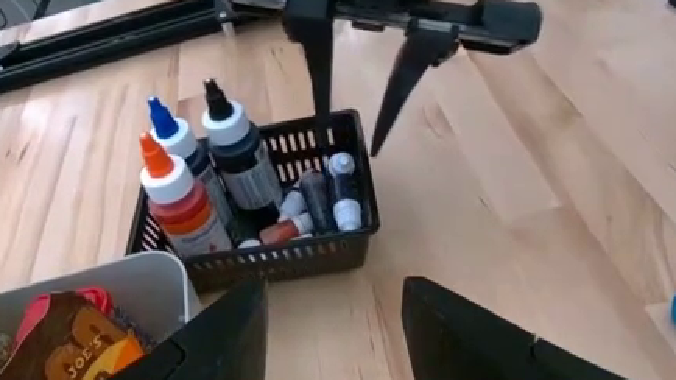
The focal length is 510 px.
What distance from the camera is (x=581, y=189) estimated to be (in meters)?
0.350

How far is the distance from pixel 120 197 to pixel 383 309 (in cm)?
24.6

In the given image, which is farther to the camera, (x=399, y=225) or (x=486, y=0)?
(x=399, y=225)

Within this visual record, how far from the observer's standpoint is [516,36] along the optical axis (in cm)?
28.1

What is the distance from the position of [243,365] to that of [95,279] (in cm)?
21.4

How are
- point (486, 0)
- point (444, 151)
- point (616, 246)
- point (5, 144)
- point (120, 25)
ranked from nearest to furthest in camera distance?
point (486, 0), point (616, 246), point (444, 151), point (5, 144), point (120, 25)

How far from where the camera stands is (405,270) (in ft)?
1.066

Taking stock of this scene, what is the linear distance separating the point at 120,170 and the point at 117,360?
26.2 cm

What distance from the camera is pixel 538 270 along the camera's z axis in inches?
12.30

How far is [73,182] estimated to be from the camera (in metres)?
0.436

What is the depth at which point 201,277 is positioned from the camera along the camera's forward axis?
1.016ft

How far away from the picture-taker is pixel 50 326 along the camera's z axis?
0.185m

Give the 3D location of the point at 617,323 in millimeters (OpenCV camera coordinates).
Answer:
(151, 73, 283)

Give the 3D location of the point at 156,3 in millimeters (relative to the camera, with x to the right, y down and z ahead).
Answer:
(-237, -242, 645)

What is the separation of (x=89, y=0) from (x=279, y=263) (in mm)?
2290

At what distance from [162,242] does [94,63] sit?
1.151 feet

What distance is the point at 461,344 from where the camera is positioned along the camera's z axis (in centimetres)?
7.8

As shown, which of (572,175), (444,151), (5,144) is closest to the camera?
(572,175)

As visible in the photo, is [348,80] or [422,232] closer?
[422,232]

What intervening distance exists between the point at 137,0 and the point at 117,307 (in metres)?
0.526

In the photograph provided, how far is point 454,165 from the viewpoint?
0.381 metres

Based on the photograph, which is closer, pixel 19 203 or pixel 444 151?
pixel 444 151

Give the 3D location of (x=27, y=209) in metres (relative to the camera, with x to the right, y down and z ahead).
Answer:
(-0.275, 0.017, 0.421)
